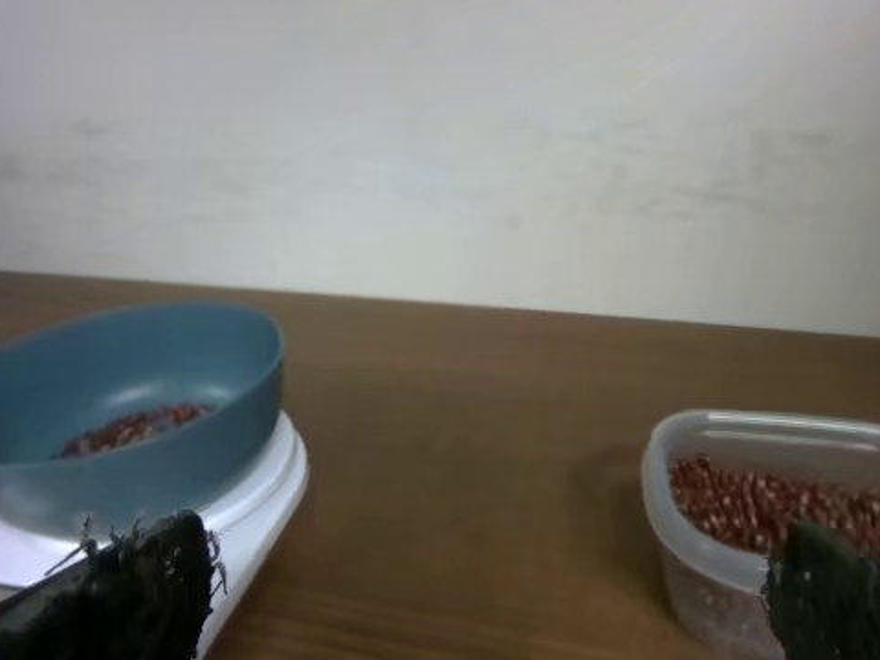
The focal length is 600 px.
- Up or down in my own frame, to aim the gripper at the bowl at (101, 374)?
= down
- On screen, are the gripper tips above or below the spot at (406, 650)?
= above
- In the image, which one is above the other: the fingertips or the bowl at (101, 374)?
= the bowl at (101, 374)
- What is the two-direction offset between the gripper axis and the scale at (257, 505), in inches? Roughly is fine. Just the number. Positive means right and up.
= [-5, -6]
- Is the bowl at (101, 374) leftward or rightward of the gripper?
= left
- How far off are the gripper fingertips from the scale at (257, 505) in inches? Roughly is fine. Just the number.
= 11
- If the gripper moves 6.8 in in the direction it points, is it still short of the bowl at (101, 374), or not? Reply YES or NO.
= YES
